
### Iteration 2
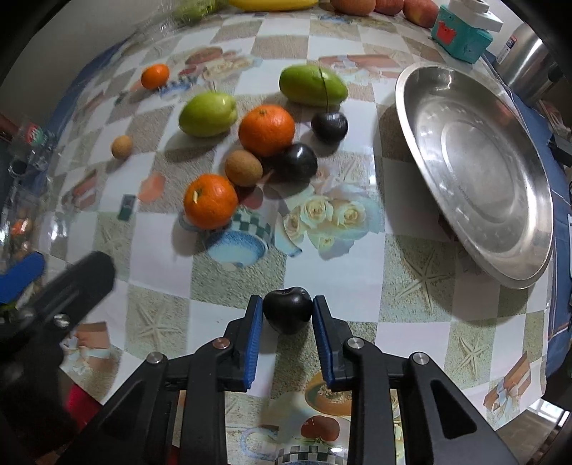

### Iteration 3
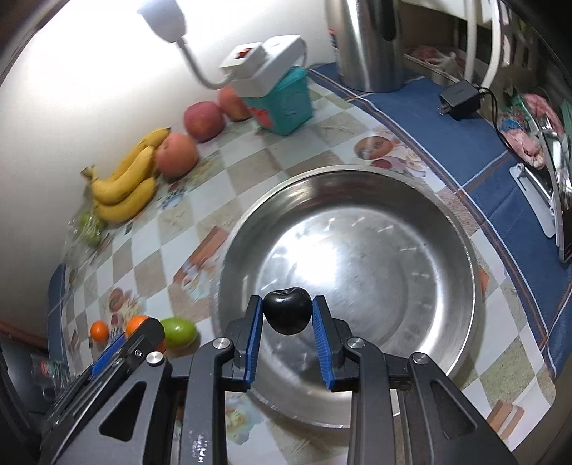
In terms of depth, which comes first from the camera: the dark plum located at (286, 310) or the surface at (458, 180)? dark plum located at (286, 310)
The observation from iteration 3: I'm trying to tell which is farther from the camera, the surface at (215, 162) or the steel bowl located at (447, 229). surface at (215, 162)
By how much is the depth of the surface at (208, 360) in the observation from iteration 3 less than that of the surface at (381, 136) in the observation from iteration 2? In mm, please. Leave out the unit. 83
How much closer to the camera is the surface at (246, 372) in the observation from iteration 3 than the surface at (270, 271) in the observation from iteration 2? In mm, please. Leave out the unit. 75
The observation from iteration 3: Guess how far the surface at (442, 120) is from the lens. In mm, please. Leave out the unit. 222
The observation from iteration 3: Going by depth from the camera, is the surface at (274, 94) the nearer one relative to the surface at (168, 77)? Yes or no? Yes.
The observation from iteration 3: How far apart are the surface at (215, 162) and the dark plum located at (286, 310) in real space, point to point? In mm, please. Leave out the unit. 270
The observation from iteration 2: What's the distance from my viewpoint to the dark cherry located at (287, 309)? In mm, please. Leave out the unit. 110
